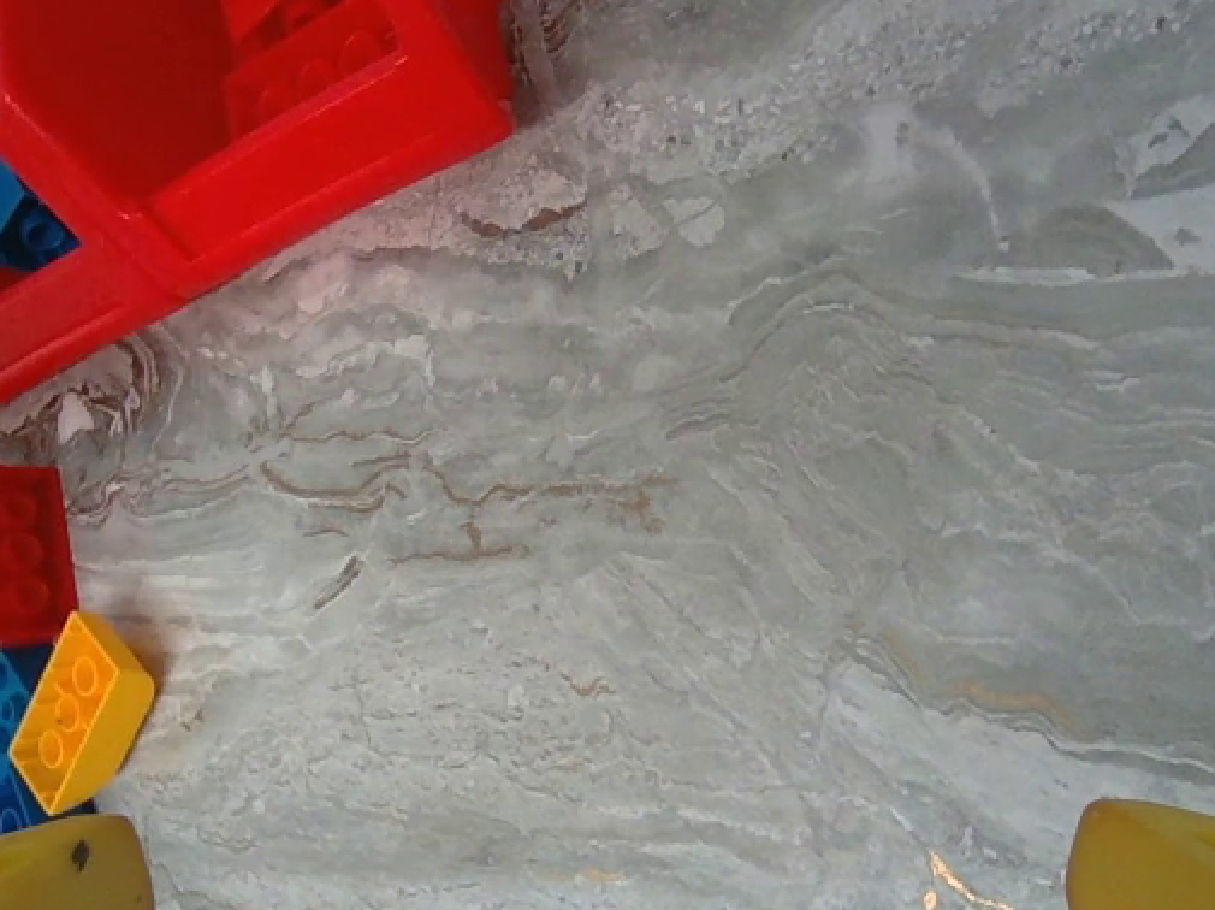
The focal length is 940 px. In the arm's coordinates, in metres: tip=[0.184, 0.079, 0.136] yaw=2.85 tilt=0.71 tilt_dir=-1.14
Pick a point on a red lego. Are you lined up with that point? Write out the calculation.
Red lego: pixel (6, 588)
Where the gripper would land if lowered vertically: (900, 693)
Error right in the image ~ -0.297 m
Error up in the image ~ 0.025 m
Image right, in the arm's axes = (cos(yaw), sin(yaw)) = (cos(2.85), sin(2.85)) = (-0.958, 0.287)
Image up, in the arm's axes = (-sin(yaw), cos(yaw)) = (-0.287, -0.958)
Move = error right * image right + error up * image up = -0.297 * (-0.958, 0.287) + 0.025 * (-0.287, -0.958) = (0.277, -0.109) m
New position = tip + move = (0.184, 0.079) + (0.277, -0.109) = (0.461, -0.030) m
Distance to move = sqrt(0.277**2 + (-0.109)**2) = 0.298 m
Lined up (within 0.02 m)? 0.298 >= 0.02, so no
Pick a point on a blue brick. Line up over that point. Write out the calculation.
Blue brick: pixel (10, 227)
Where the gripper would land if lowered vertically: (900, 693)
Error right in the image ~ -0.282 m
Error up in the image ~ 0.148 m
Image right, in the arm's axes = (cos(yaw), sin(yaw)) = (cos(2.85), sin(2.85)) = (-0.958, 0.287)
Image up, in the arm's axes = (-sin(yaw), cos(yaw)) = (-0.287, -0.958)
Move = error right * image right + error up * image up = -0.282 * (-0.958, 0.287) + 0.148 * (-0.287, -0.958) = (0.228, -0.223) m
New position = tip + move = (0.184, 0.079) + (0.228, -0.223) = (0.412, -0.144) m
Distance to move = sqrt(0.228**2 + (-0.223)**2) = 0.319 m
Lined up to begin with (within 0.02 m)? 0.319 >= 0.02, so no
